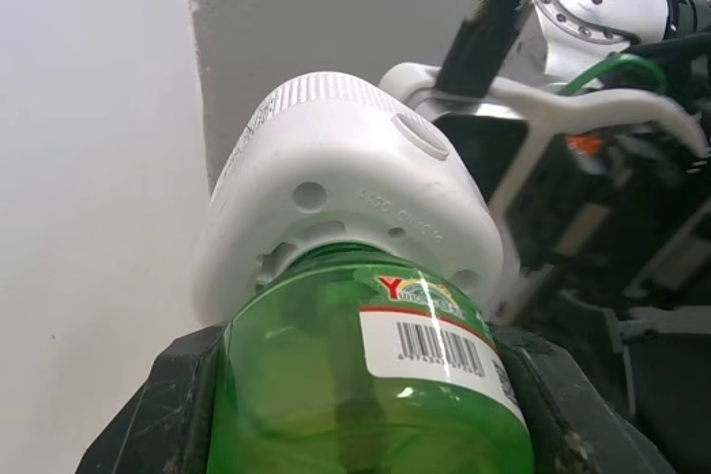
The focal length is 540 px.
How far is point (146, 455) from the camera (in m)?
0.064
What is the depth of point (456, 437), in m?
0.065
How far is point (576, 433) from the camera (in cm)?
6.3
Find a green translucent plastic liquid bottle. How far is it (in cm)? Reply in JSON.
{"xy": [372, 441], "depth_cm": 6.5}
